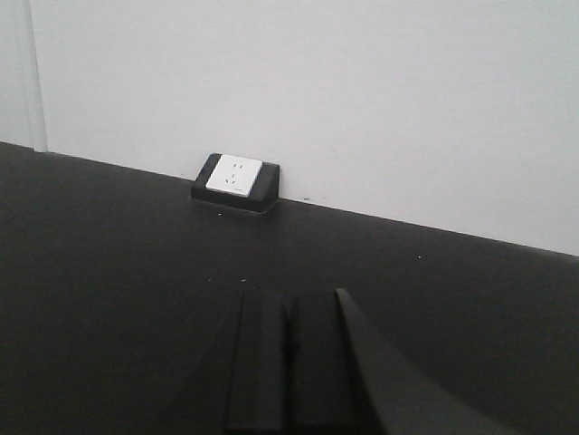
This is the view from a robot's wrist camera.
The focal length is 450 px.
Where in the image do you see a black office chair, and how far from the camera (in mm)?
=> I can't spot any black office chair.
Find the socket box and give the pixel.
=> x=235, y=179
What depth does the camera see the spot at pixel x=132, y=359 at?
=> 445 mm from the camera.
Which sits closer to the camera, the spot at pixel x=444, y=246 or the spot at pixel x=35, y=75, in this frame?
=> The nearer one is the spot at pixel x=444, y=246.
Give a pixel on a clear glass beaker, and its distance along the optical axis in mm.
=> I can't find the clear glass beaker in this picture.
